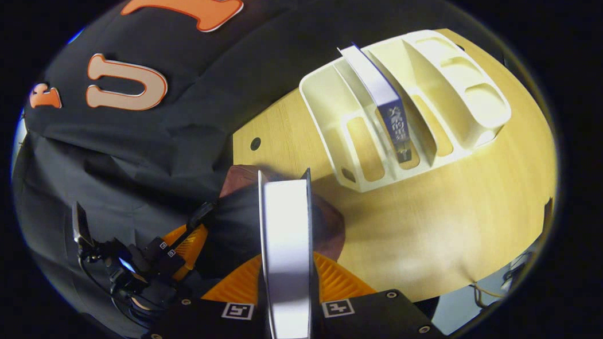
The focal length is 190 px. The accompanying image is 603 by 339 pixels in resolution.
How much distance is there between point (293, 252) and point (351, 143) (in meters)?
0.39

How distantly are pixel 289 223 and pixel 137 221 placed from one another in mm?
837

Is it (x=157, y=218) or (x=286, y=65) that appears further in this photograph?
(x=157, y=218)

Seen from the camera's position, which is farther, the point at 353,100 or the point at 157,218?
the point at 157,218

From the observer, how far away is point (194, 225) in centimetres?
24.0

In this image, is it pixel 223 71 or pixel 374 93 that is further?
pixel 223 71

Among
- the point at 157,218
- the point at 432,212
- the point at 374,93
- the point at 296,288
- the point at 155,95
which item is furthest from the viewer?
the point at 157,218

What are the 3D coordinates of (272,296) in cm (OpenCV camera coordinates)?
(-1.7, 9.8, 9.8)

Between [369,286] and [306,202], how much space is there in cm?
7.1

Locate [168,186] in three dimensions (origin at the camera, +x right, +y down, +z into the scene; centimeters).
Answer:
(-59.2, 8.2, 67.3)

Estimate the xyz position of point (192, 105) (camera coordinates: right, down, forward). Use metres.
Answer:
(-0.346, -0.244, 0.495)

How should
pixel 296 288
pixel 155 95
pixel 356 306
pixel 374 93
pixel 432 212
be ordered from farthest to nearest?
pixel 155 95 > pixel 432 212 > pixel 374 93 > pixel 296 288 > pixel 356 306

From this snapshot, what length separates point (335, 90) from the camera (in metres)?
0.37

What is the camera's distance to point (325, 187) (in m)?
0.46

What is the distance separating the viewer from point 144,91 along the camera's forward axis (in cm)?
34.0

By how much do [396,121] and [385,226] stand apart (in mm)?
255

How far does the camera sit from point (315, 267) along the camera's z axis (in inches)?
4.24

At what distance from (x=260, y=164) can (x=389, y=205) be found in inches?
17.09

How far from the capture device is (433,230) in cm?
28.5

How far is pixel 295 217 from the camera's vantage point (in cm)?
11.1

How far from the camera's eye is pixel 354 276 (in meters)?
0.09

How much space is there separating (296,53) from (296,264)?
1.758ft

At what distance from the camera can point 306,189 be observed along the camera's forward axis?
11.5 cm
